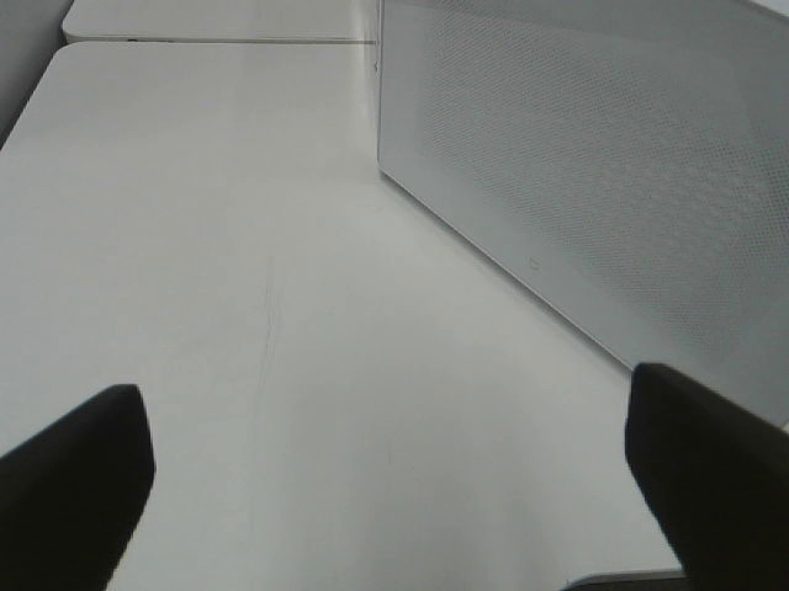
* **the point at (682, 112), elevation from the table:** 19.4 cm
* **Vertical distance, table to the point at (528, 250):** 4.3 cm
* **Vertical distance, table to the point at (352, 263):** 0.0 cm
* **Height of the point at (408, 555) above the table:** 0.0 cm
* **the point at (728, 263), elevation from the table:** 13.4 cm
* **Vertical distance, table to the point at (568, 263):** 5.8 cm
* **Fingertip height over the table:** 25.3 cm
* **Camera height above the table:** 36.5 cm
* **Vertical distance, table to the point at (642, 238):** 11.4 cm
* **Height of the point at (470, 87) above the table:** 13.9 cm
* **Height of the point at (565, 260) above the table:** 6.0 cm
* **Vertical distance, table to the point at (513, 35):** 18.6 cm
